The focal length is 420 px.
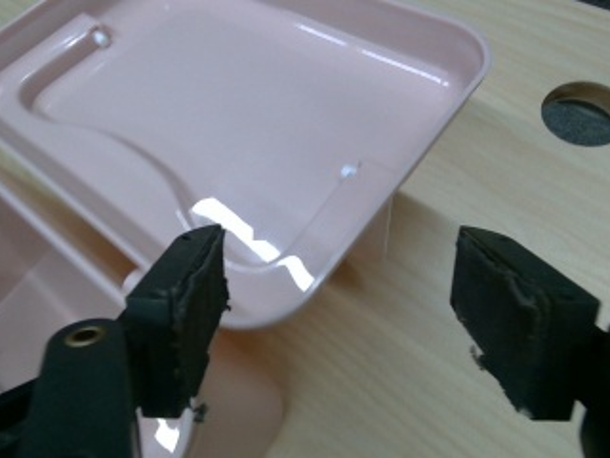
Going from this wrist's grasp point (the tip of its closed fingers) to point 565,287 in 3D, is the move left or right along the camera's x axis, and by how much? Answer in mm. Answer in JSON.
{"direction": "right", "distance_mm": 37}

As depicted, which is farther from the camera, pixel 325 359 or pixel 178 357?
pixel 325 359

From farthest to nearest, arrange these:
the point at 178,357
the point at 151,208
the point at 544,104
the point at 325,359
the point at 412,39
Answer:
1. the point at 544,104
2. the point at 325,359
3. the point at 412,39
4. the point at 151,208
5. the point at 178,357

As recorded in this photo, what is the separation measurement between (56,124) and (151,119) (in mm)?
45

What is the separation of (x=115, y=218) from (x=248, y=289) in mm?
59

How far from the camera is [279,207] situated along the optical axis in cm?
17.2

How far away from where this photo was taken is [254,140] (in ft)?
0.617

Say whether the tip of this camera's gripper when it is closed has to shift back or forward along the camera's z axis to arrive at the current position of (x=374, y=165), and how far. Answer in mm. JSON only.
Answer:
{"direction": "forward", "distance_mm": 62}

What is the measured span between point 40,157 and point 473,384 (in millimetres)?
233

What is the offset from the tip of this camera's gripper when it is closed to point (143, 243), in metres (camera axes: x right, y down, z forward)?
(-0.069, -0.001, 0.043)

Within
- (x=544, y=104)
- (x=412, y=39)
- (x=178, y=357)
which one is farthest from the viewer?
(x=544, y=104)

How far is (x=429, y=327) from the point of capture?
22.5 cm

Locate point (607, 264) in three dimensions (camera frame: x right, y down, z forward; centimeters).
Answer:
(16.1, 1.9, 22.0)

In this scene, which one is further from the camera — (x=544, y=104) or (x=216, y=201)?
(x=544, y=104)

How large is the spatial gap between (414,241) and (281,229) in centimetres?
10.8

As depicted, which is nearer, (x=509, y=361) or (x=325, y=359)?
(x=509, y=361)

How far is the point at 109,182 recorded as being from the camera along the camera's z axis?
0.175 metres

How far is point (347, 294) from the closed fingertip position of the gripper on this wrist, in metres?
0.133

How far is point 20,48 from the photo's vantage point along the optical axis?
215 millimetres

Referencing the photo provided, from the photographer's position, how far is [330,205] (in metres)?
0.168

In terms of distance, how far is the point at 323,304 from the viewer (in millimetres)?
241

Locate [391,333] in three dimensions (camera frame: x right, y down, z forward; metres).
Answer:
(0.047, 0.057, 0.228)

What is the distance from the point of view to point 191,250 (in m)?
0.084

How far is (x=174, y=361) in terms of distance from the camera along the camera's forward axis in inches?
2.69

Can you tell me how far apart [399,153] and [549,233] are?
4.57 inches

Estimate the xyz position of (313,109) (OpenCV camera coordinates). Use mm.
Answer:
(4, -56, 194)

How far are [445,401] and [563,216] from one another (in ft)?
0.405
